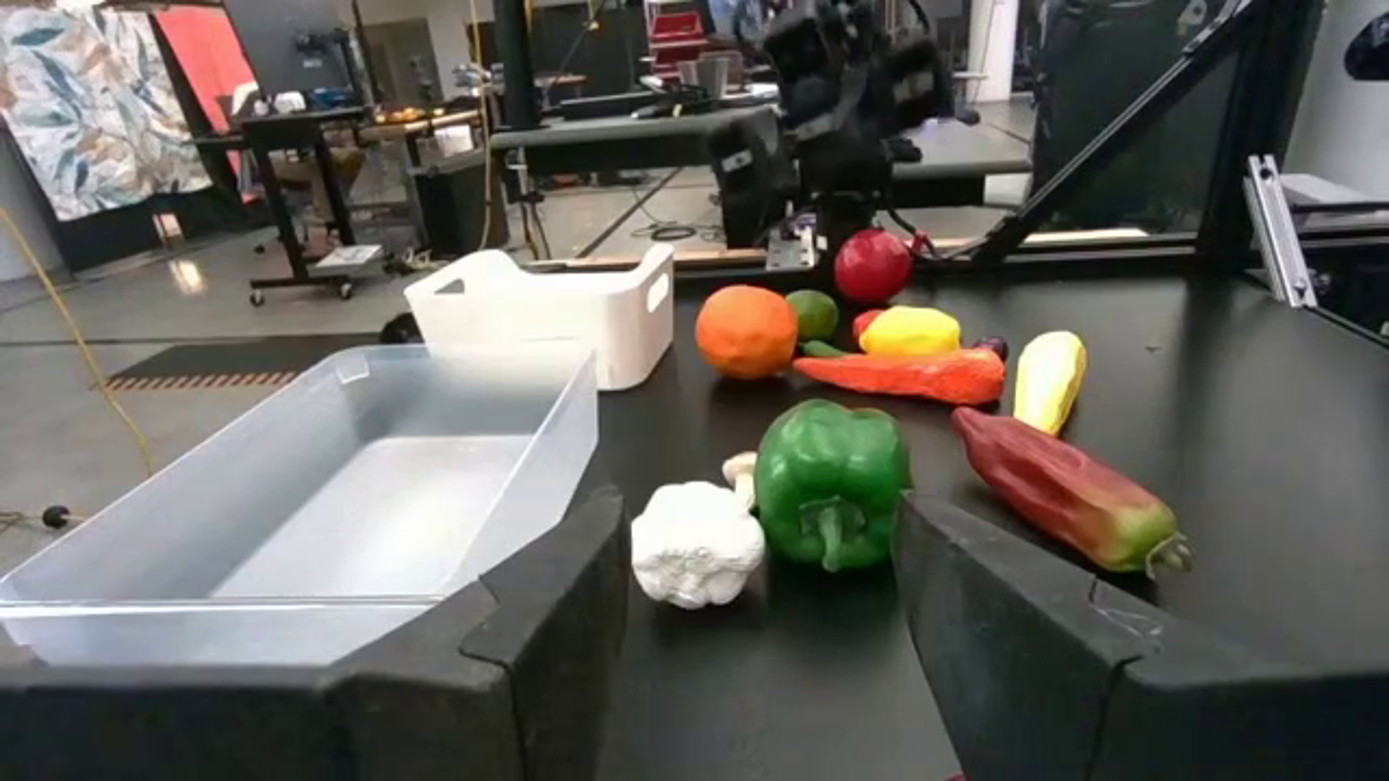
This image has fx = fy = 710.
I'm curious how wide the red pepper @ (1077, 500) is. In metres, please. Use a full sentence. To fit around the red pepper @ (1077, 500), the fingers should spread 0.042 meters.
Please tell me how long the red pepper @ (1077, 500) is. In metres, please. Use a full sentence. Measured end to end, the red pepper @ (1077, 500) is approximately 0.131 meters.
From the camera, how far is the red pepper @ (1077, 500) (metres)? Use a full sentence. Measured from the camera, the red pepper @ (1077, 500) is 0.323 meters away.
dist the green pepper @ (832, 480) to the red pepper @ (1077, 500) (metres)? Use a full sentence. Taking depth into account, the green pepper @ (832, 480) and the red pepper @ (1077, 500) are 0.119 meters apart.
